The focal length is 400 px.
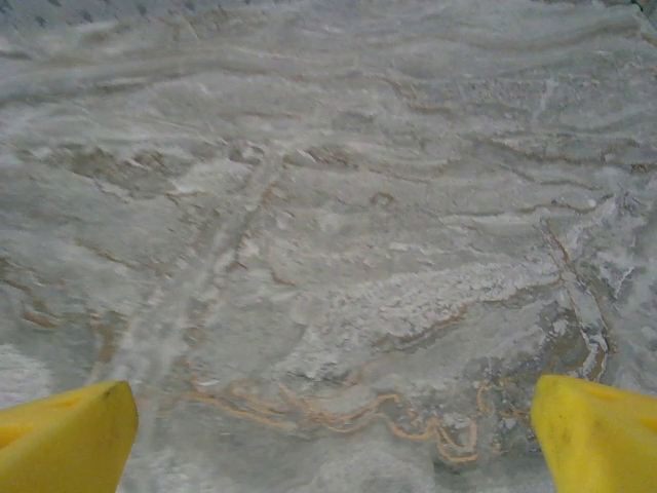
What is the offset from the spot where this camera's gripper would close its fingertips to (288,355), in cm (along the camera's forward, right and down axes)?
(11.1, -2.2, 2.0)

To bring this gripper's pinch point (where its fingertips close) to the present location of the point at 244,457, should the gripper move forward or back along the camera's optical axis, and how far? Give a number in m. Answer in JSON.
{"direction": "forward", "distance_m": 0.087}

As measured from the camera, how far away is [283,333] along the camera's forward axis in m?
0.211

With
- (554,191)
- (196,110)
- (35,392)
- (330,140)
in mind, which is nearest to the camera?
(35,392)

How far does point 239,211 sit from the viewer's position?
259mm

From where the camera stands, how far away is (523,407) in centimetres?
18.1

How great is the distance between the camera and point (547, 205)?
23.8 cm

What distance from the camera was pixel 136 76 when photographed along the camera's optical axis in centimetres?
35.4

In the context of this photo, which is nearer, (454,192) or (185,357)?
(185,357)

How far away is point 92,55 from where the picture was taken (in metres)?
0.380

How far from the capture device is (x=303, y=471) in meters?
0.175

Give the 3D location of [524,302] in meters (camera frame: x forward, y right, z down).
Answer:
(0.207, 0.101, 0.029)

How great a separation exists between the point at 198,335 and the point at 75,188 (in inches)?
6.27

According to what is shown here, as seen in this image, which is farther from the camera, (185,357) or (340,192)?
(340,192)

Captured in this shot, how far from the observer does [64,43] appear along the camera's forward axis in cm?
39.7

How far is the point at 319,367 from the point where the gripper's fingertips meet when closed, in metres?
0.109

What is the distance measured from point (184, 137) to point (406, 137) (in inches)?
6.52

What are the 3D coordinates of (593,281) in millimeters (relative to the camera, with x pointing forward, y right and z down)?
(210, 139, 18)

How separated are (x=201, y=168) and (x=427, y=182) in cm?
15.6

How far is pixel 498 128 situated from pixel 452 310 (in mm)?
144

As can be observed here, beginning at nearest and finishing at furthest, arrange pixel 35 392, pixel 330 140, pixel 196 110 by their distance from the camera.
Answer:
pixel 35 392 → pixel 330 140 → pixel 196 110

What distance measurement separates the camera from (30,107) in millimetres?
344

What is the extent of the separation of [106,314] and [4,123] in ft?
0.758

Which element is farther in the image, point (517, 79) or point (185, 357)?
point (517, 79)

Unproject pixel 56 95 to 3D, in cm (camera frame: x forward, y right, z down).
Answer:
(35.1, -24.1, -13.4)

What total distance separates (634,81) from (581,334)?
0.700 feet

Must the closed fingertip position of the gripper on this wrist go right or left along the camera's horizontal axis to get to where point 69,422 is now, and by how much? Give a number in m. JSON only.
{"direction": "left", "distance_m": 0.049}
